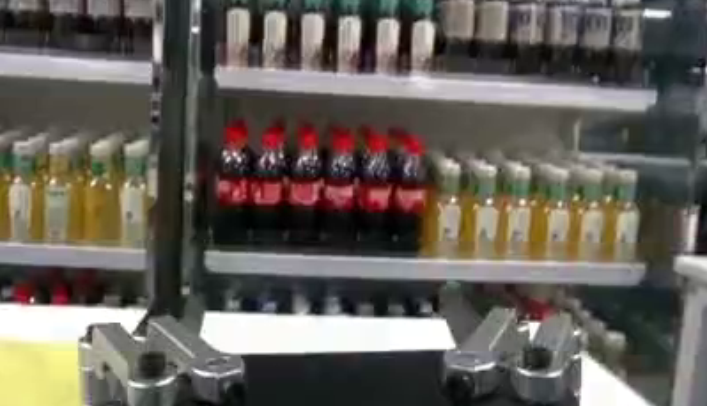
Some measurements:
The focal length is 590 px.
Depth estimate for the spot at (128, 142), please.
Options: 62.9 centimeters | 118.8 centimeters
118.8 centimeters
Depth to the spot at (475, 7), please.
Options: 117.1 centimeters | 203.3 centimeters
117.1 centimeters
Depth estimate for the spot at (137, 59), please.
Options: 109.8 centimeters | 205.6 centimeters | 58.7 centimeters | 31.4 centimeters
109.8 centimeters
